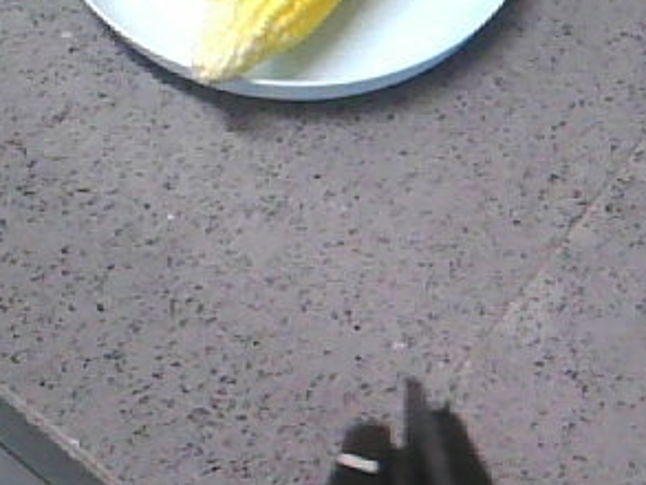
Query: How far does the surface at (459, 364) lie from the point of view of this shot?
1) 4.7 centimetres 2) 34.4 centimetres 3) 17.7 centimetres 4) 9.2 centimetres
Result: 2)
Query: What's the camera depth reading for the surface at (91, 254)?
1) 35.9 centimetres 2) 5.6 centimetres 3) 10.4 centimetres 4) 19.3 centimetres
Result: 1)
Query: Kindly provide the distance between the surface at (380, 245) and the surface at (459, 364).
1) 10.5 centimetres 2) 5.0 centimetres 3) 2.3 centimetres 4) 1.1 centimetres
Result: 2)
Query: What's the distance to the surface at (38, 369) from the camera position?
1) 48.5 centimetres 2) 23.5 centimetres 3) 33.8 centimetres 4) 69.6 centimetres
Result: 3)
